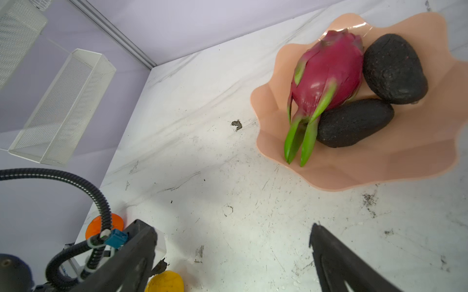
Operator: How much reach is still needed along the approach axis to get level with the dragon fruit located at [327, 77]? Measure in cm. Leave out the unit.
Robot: 16
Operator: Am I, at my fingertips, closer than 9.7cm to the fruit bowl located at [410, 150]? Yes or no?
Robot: No.
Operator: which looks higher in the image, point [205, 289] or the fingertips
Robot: The fingertips.
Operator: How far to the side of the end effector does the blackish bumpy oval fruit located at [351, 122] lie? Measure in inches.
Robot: right 6
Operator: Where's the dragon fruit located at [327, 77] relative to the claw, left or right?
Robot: right
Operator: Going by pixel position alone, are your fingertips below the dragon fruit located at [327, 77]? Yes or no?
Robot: Yes.
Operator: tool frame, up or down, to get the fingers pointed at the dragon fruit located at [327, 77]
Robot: up
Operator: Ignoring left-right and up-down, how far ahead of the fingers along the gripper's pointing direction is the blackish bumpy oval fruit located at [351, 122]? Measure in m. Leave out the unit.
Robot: 0.14
